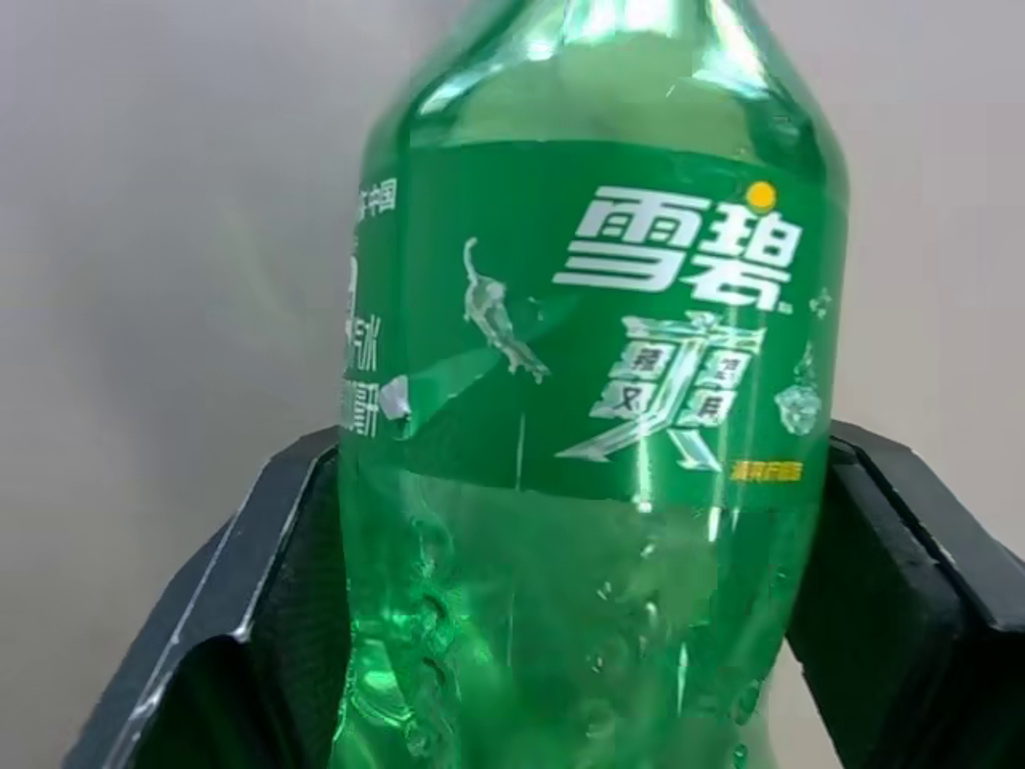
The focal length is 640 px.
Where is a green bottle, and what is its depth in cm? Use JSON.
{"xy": [593, 399], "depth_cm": 6.2}
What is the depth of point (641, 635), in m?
0.06
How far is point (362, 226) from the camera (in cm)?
7.3
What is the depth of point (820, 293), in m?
0.07
